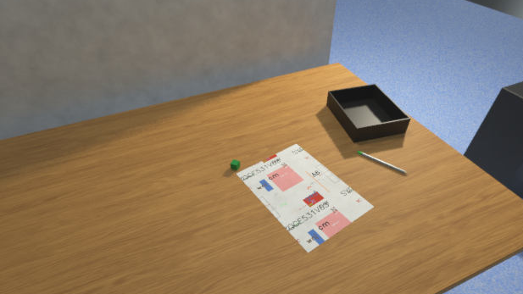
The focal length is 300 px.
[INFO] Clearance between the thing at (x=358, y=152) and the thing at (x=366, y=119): 4.2 cm
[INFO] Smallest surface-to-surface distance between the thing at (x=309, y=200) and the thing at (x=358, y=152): 11.1 cm
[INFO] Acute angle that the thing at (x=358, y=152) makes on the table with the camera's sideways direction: 39°
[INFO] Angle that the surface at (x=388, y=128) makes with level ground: 90°
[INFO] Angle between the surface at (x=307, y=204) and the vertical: 90°
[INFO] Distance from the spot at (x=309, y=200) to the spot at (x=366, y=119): 39.4 cm
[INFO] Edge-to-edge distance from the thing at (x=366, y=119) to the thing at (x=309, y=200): 13.9 cm
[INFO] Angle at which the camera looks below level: 40°
